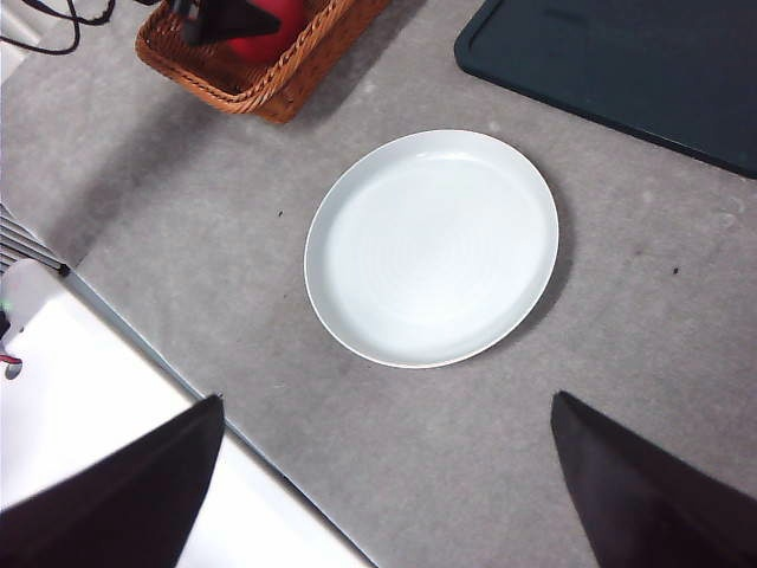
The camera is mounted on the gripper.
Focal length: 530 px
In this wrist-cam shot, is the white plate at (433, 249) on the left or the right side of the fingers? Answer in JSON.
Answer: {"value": "right"}
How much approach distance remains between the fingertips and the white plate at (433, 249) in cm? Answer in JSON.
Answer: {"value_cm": 26.9}
